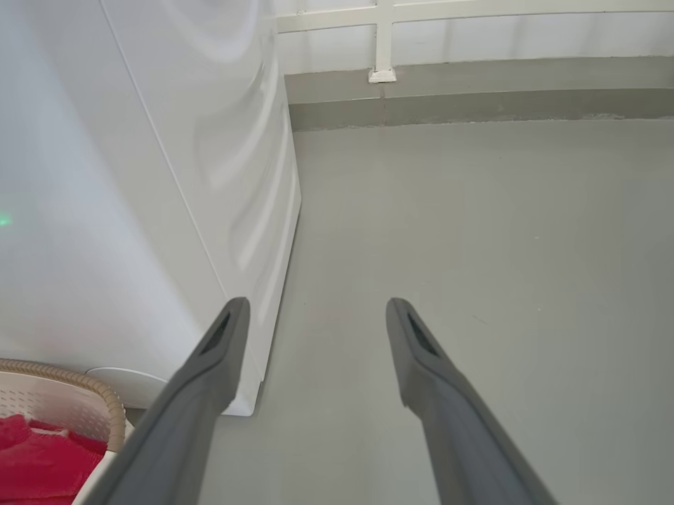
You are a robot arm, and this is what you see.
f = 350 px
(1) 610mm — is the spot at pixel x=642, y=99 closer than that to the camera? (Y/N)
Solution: N.
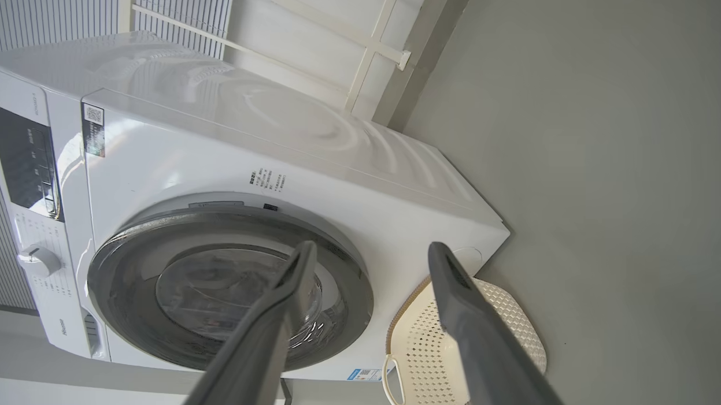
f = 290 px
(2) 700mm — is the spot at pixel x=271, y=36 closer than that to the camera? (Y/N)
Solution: N.
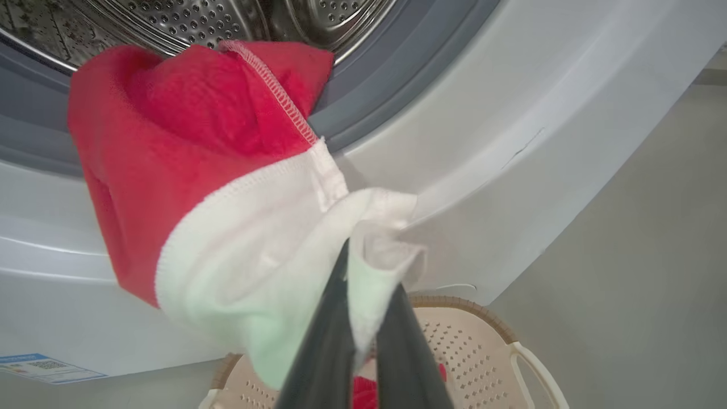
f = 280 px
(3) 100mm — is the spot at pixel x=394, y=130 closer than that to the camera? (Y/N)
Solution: N.
